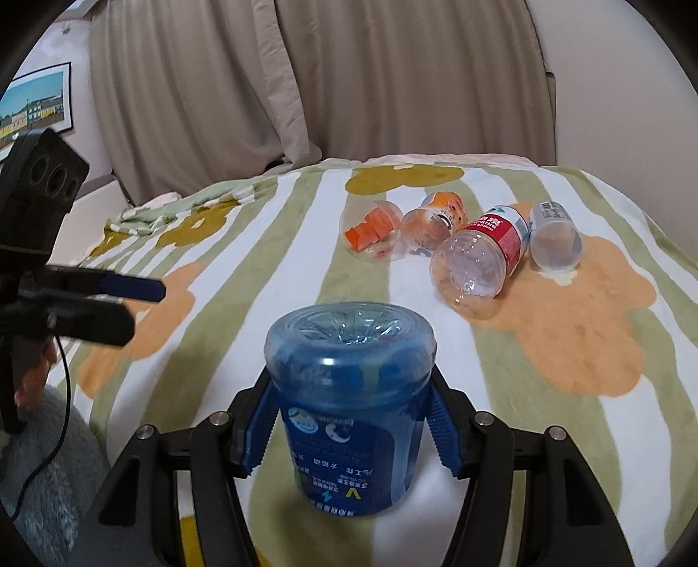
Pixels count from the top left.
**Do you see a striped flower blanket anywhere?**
yes

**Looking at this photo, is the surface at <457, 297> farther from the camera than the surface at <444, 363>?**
yes

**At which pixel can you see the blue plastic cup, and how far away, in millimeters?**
<349, 405>, 76 millimetres

